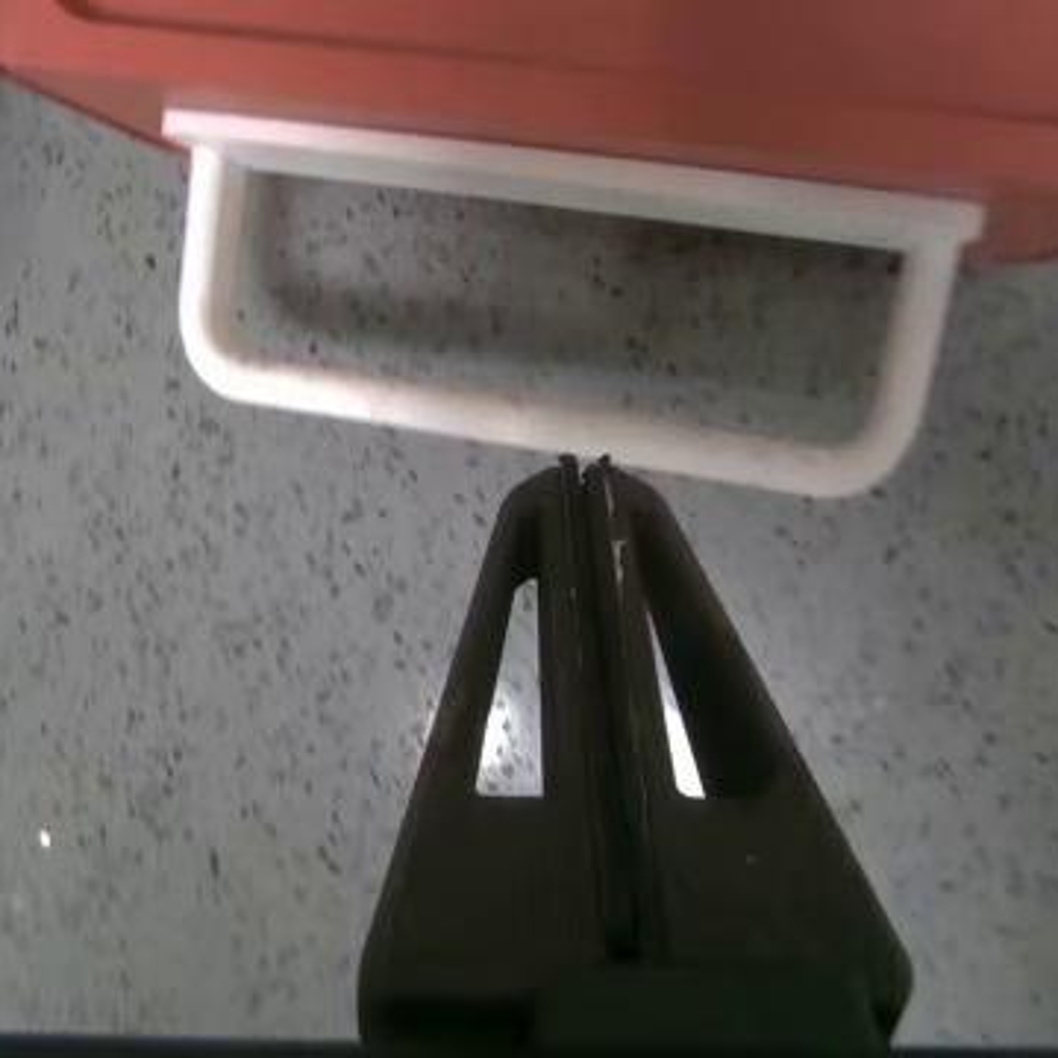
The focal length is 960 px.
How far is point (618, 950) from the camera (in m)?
0.071
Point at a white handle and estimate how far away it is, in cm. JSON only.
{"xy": [918, 224], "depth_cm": 16.0}
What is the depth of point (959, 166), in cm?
13.8
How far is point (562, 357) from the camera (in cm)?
22.9
